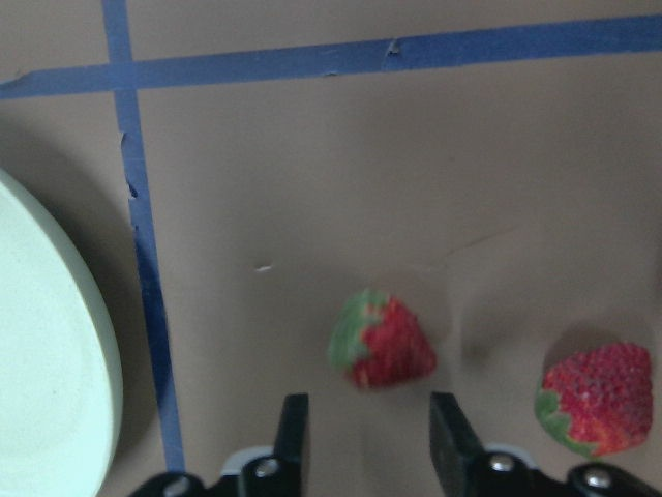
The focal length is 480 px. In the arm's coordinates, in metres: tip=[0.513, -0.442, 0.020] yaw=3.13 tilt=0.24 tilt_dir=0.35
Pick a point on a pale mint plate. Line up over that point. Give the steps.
Pale mint plate: at (42, 361)
Spot straight below the gripper: (378, 391)
Error right in the picture ≈ -0.146 m
Error up in the picture ≈ 0.003 m
Picture right, in the arm's axes = (cos(yaw), sin(yaw)) = (cos(3.13), sin(3.13)) = (-1.000, 0.012)
Picture up, in the arm's axes = (-sin(yaw), cos(yaw)) = (-0.012, -1.000)
Move = error right · picture right + error up · picture up = -0.146 · (-1.000, 0.012) + 0.003 · (-0.012, -1.000) = (0.146, -0.005) m
New position = tip + move = (0.513, -0.442) + (0.146, -0.005) = (0.659, -0.447) m
Distance to move = √(0.146² + (-0.005)²) = 0.146 m
Lined up to begin with (within 0.02 m)? 0.146 ≥ 0.02, so no
